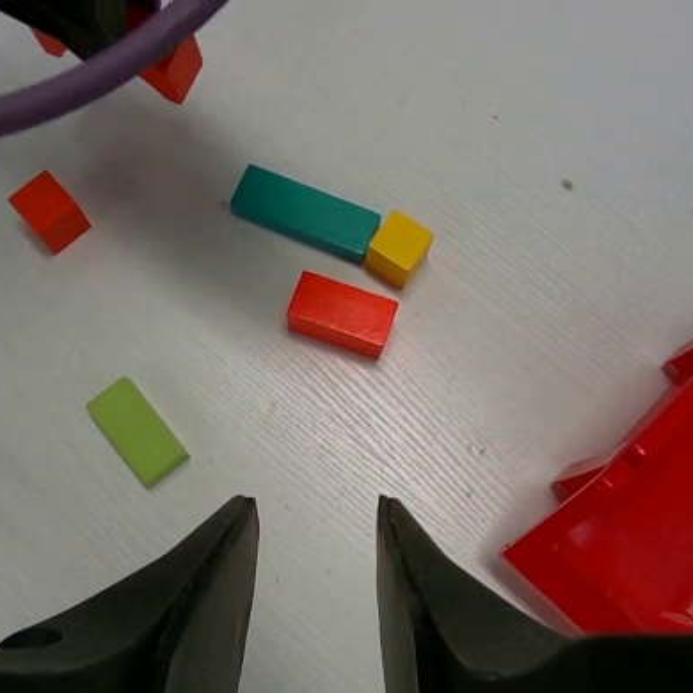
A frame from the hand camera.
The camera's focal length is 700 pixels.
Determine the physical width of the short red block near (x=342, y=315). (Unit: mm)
approximately 29 millimeters
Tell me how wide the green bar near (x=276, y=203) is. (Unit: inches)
approximately 1.1 inches
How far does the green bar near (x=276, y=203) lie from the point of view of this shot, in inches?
approximately 14.2 inches
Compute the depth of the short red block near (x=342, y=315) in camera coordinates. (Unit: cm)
approximately 33.9 centimeters
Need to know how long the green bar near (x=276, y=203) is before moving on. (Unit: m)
approximately 0.074 meters
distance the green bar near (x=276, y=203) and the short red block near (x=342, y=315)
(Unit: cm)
approximately 7.4 centimeters
